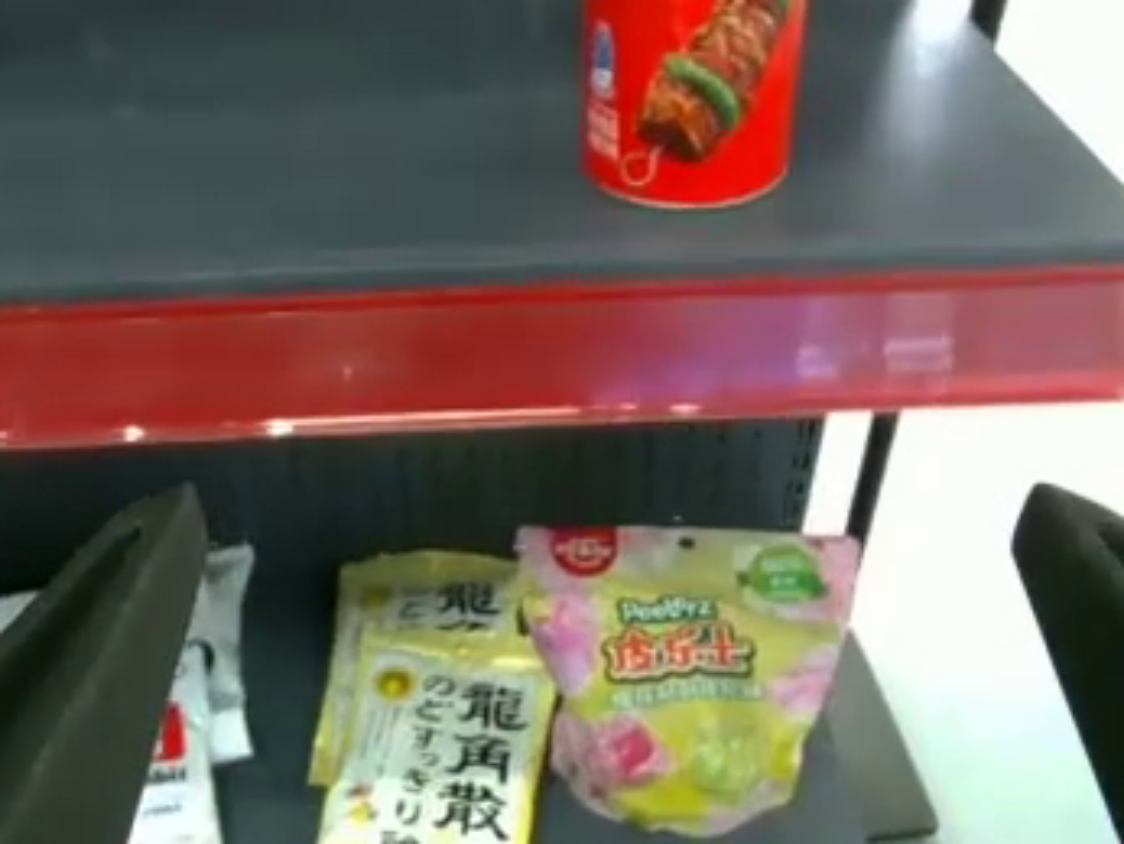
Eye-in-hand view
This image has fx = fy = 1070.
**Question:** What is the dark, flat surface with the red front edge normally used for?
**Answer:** It is a shelf, used for holding and displaying goods.

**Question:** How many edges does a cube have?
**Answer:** Twelve edges

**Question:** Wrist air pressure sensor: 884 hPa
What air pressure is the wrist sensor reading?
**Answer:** 884 hPa

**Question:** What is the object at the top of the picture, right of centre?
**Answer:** It is a red cylindrical container with a picture of skewered meat on it.

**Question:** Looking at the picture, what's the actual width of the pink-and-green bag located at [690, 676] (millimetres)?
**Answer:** 152mm

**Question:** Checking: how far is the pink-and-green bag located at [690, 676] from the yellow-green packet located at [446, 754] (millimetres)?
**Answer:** 169mm

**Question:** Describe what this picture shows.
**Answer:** A gripper's two dark fingers are in front of store-style shelves, with a red can-shaped container on the upper shelf and several bags of packaged goods on the lower one.

